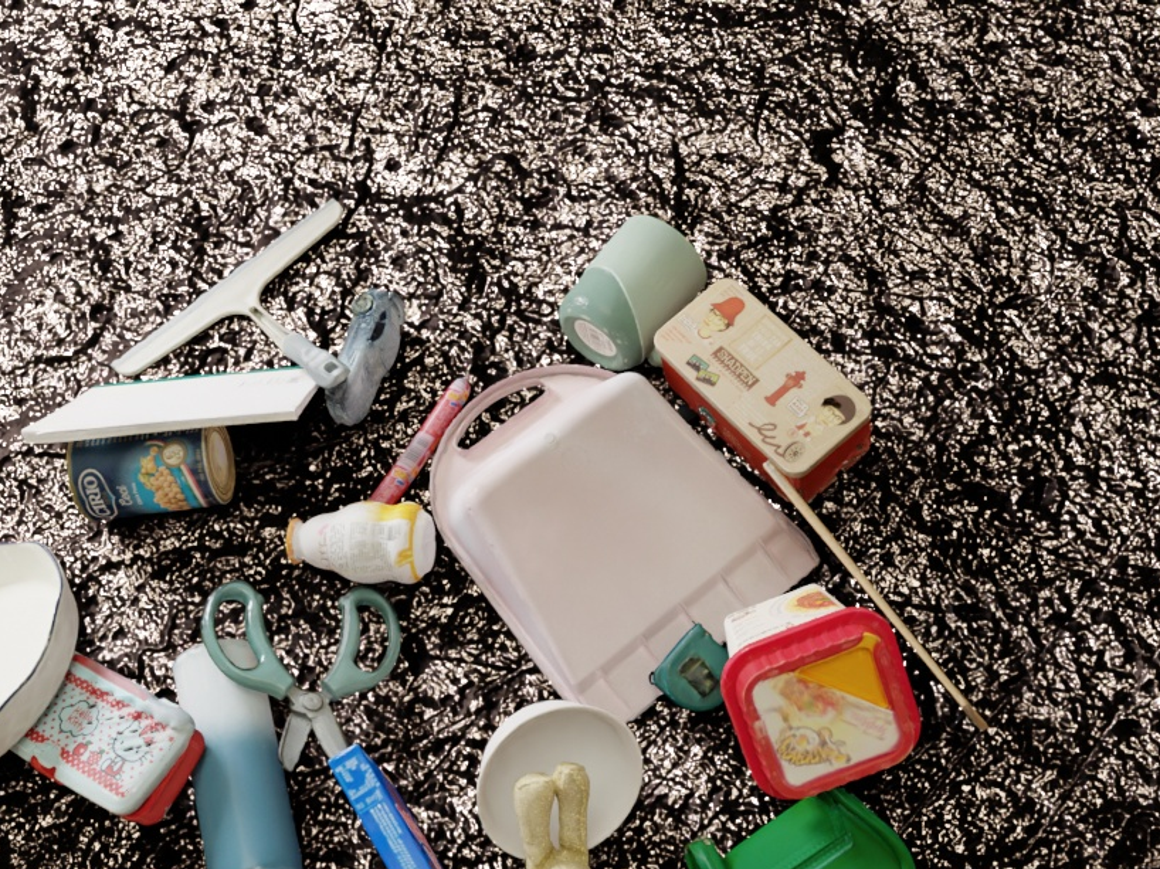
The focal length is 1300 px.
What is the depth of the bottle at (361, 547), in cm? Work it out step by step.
Endpoints: (285, 542), (437, 542)
True size ≈ 11.6 cm
Size in the image = 437 − 285 = 152 px
Depth = focal length × true size ÷ size in the image = 1300 × 11.6 ÷ 152 = 99.2 cm
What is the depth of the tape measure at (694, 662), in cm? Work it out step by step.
Endpoints: (723, 645), (674, 703)
True size ≈ 5.5 cm
Size in the image = √((723 − 674)² + (703 − 645)²) = 76 px
Depth = focal length × true size ÷ size in the image = 1300 × 5.5 ÷ 76 = 94.1 cm
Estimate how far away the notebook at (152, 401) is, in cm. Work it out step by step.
Endpoints: (24, 427), (311, 399)
True size ≈ 23.1 cm
Size in the image = √((311 − 24)² + (427 − 399)²) = 288 px
Depth = focal length × true size ÷ size in the image = 1300 × 23.1 ÷ 288 = 104.3 cm
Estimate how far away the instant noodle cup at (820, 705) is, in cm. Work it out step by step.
Endpoints: (783, 594), (852, 781)
True size ≈ 13.5 cm
Size in the image = √((852 − 783)² + (781 − 594)²) = 199 px
Depth = focal length × true size ÷ size in the image = 1300 × 13.5 ÷ 199 = 88.2 cm
